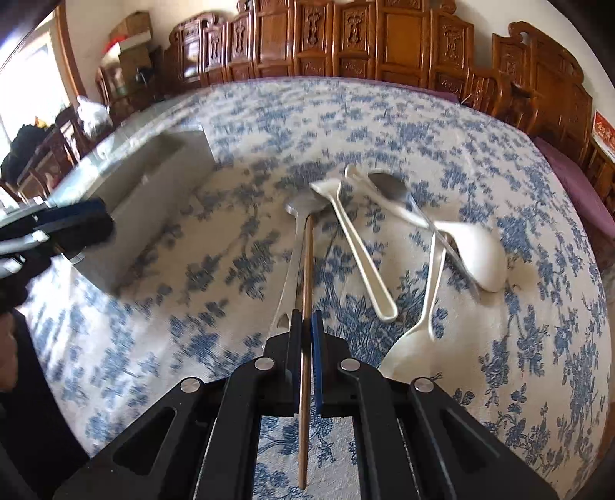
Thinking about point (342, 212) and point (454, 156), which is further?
point (454, 156)

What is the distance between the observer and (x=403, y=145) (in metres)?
0.263

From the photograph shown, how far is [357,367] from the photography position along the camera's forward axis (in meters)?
0.076

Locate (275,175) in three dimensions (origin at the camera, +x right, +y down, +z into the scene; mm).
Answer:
(-32, -89, 239)

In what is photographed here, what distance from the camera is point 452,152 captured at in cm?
25.4

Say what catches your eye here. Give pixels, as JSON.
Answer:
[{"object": "single brown chopstick", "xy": [306, 269]}]

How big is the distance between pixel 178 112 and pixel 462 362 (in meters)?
0.746

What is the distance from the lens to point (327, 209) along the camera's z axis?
20.2cm

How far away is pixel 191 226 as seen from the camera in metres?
0.208

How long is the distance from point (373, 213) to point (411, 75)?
1117mm

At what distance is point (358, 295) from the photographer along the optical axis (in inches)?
6.03

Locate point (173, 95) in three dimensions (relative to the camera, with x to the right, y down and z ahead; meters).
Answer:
(-1.008, -1.248, 1.267)

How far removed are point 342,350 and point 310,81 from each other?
2.126 ft

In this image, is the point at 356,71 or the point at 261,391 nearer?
the point at 261,391

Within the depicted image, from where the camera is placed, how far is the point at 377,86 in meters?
0.451

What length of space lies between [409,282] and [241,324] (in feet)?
0.388

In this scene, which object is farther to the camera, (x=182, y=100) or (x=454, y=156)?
(x=182, y=100)

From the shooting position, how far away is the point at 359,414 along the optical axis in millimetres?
60
